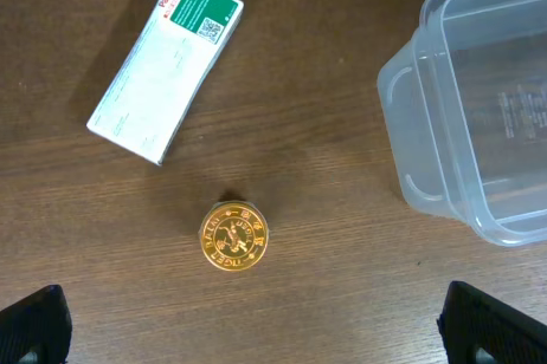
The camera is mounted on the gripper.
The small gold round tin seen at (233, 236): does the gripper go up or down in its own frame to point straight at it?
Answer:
Shift down.
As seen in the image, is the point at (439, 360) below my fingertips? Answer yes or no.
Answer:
Yes.
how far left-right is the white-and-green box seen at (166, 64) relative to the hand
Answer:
6 cm to the left, roughly.
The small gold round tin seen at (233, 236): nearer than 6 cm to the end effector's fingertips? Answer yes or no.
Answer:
No.
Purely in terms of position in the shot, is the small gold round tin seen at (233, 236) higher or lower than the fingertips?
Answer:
The small gold round tin seen at (233, 236) is higher in the shot.
